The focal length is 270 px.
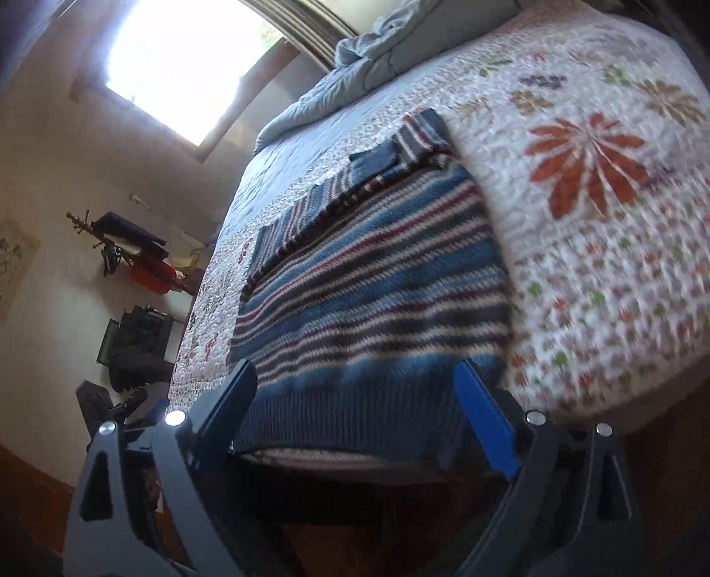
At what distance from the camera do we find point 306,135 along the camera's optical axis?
3.553 ft

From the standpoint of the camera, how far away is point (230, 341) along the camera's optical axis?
1.814ft

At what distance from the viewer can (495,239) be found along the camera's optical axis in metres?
0.242

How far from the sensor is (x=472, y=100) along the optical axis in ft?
1.190

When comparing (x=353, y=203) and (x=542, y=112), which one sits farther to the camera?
(x=353, y=203)

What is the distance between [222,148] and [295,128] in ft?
3.999

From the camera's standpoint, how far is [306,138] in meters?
1.060

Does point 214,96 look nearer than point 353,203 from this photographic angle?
No

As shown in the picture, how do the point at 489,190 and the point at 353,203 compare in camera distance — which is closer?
the point at 489,190

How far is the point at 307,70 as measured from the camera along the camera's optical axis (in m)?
1.533

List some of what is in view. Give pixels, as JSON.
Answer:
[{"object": "bright window", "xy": [187, 62]}]

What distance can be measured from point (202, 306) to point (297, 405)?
0.751 metres

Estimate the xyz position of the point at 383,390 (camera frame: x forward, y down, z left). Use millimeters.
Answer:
(256, 97, -26)

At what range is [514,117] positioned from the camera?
0.910 feet

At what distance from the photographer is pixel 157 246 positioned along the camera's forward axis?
1.901 meters

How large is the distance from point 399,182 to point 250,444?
461 mm

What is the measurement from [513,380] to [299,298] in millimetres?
315

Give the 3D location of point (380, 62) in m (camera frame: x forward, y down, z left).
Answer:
(0.686, -0.784, -0.081)
